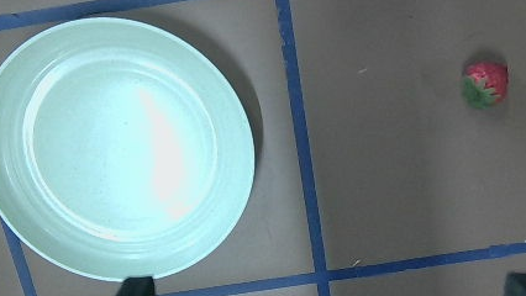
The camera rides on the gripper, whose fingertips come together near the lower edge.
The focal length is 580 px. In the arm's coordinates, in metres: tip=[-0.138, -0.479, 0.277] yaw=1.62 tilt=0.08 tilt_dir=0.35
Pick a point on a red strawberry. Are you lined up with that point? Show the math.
Red strawberry: at (484, 80)
Spot straight below the gripper: (302, 95)
Error right in the image ~ 0.126 m
Error up in the image ~ 0.013 m
Image right, in the arm's axes = (cos(yaw), sin(yaw)) = (cos(1.62), sin(1.62)) = (-0.049, 0.999)
Image up, in the arm's axes = (-sin(yaw), cos(yaw)) = (-0.999, -0.049)
Move = error right * image right + error up * image up = 0.126 * (-0.049, 0.999) + 0.013 * (-0.999, -0.049) = (-0.019, 0.125) m
New position = tip + move = (-0.138, -0.479) + (-0.019, 0.125) = (-0.157, -0.354) m
Length of the move = sqrt((-0.019)**2 + 0.125**2) = 0.126 m
Lined up (within 0.02 m)? 0.126 >= 0.02, so no
